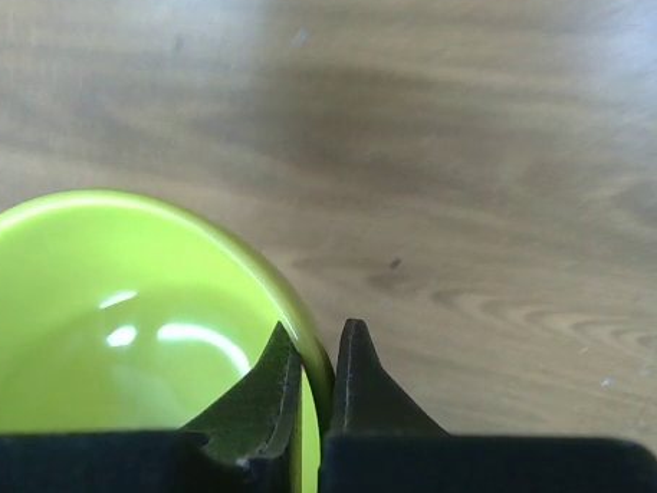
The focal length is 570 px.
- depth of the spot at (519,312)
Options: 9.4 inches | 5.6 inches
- 9.4 inches
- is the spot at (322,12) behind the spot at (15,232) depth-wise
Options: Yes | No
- Yes
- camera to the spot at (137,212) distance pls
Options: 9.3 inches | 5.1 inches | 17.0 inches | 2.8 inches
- 5.1 inches
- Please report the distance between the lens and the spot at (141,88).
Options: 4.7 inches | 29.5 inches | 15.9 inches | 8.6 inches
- 8.6 inches
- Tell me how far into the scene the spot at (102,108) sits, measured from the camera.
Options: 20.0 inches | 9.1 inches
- 9.1 inches
